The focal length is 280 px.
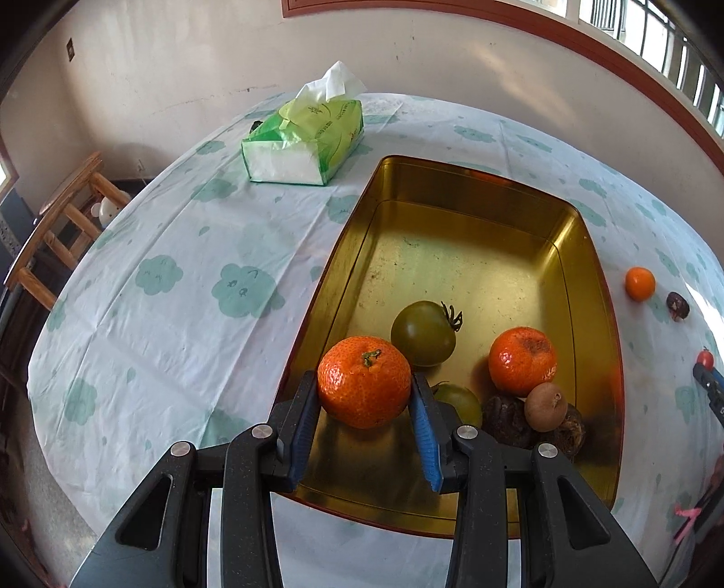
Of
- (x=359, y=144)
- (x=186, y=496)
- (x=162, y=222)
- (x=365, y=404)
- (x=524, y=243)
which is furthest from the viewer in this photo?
(x=359, y=144)

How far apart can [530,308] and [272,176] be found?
0.891 feet

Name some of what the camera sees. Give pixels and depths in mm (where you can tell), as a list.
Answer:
- tomato [705, 357]
- green tissue pack [305, 147]: 226 mm
- gold tin [471, 253]: 208 mm
- small brown fruit [546, 405]: 107 mm
- wooden chair [44, 221]

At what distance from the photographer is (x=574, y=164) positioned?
0.32m

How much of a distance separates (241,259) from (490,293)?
0.643ft

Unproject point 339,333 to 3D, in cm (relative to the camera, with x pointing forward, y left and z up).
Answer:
(17.4, 1.5, -1.7)

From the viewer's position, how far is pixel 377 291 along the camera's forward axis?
0.624 feet

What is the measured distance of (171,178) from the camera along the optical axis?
30.0 cm

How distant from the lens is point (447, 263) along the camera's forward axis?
20.3 centimetres

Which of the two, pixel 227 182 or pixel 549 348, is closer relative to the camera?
pixel 549 348

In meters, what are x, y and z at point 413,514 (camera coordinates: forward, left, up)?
(0.118, -0.027, -0.112)

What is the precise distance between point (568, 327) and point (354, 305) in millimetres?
166

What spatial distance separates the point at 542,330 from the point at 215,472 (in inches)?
8.19

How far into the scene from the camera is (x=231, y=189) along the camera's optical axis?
26.8cm

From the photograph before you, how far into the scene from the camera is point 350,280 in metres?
0.20

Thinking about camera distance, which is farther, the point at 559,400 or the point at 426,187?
the point at 426,187

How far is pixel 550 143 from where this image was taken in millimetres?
354

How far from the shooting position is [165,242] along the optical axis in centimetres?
22.9
